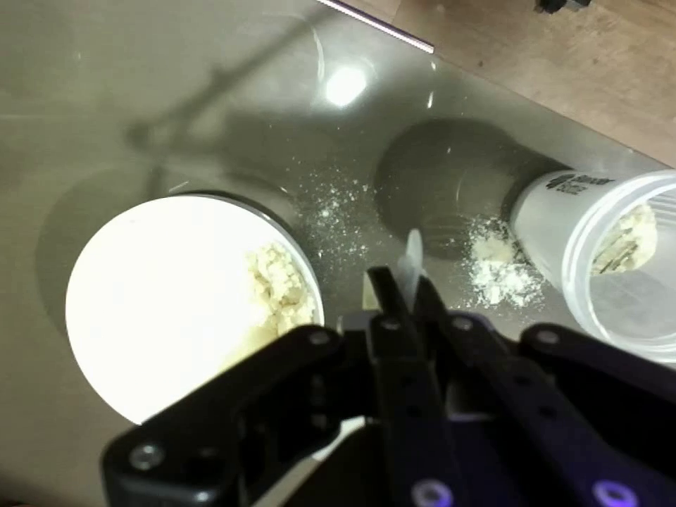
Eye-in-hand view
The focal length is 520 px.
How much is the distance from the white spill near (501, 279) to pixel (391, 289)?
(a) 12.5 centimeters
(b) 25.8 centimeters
(b)
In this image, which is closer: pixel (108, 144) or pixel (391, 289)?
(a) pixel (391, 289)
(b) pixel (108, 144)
(a)
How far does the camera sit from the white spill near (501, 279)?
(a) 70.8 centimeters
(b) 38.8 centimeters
(b)
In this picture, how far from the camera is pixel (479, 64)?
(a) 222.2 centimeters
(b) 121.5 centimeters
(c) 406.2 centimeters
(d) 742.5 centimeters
(b)
